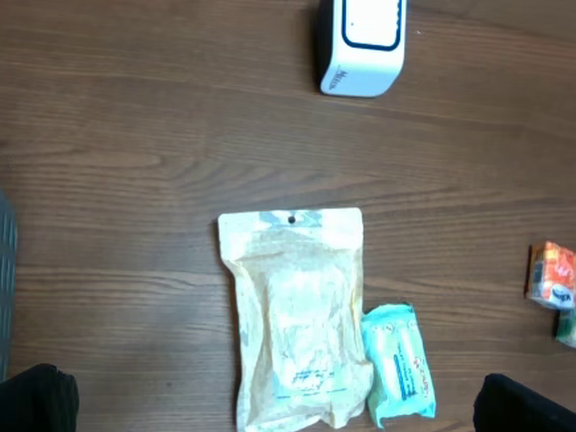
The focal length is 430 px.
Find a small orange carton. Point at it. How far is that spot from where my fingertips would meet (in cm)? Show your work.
Where the fingertips would meet: at (267, 391), depth ≈ 9.5 cm
Small orange carton: at (552, 275), depth ≈ 53.2 cm
Forward = object depth − fingertip depth = 53.2 − 9.5 = 43.7 cm
Right of the fingertips ≈ 35.3 cm
Down from the fingertips ≈ 1.2 cm
Distance = √(forward² + right² + down²) = √(43.7² + 35.3² + 1.2²) = 56.2 cm
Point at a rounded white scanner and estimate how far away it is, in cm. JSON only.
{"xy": [358, 24], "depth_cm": 46.7}
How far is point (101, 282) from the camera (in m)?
0.418
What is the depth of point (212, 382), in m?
0.429
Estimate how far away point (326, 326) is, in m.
0.437
